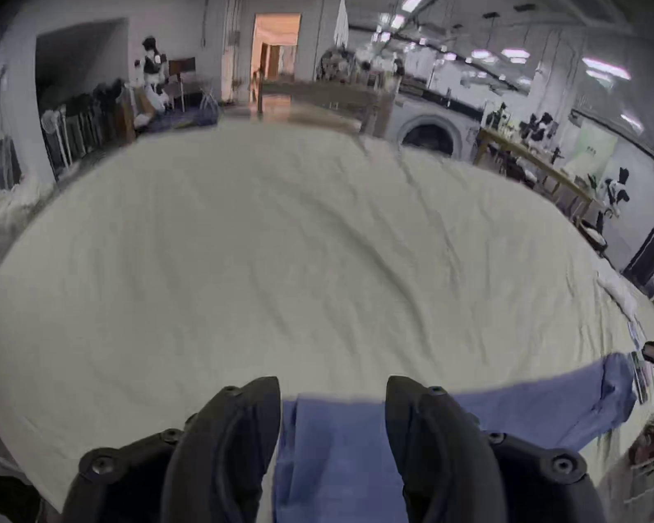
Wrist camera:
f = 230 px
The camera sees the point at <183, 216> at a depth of 32.6 centimeters.
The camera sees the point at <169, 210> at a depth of 33.1 centimeters.
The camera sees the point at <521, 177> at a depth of 303.5 centimeters.
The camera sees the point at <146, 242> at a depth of 27.6 centimeters.
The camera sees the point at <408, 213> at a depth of 43.2 centimeters.
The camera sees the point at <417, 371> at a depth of 21.8 centimeters.
